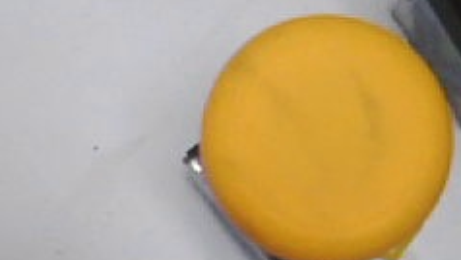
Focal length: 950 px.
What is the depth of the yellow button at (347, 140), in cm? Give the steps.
True size: about 3.7 cm
Edge pixels: (202, 140), (452, 140)
Size in the image = 452 - 202 = 250 px
Depth = focal length * true size / size in the image = 950 * 3.7 / 250 = 14.1 cm
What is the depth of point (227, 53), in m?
0.218
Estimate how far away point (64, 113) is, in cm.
21.4
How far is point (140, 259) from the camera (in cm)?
21.2
